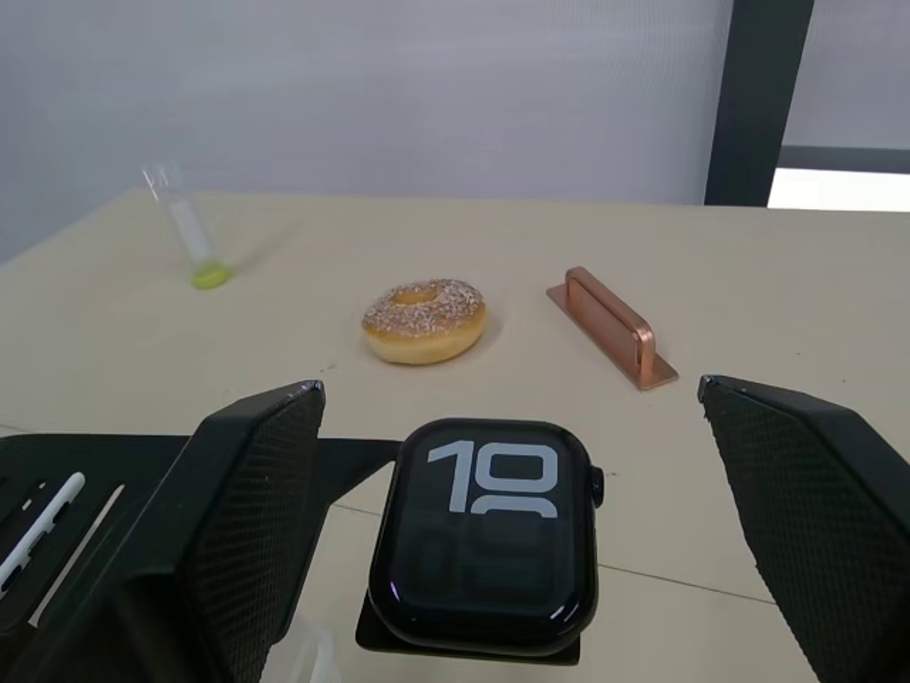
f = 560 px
The physical width of the watch at (485, 534) comes out to 0.03 m.
Measured from the camera, the watch at (485, 534) is 0.09 m away.
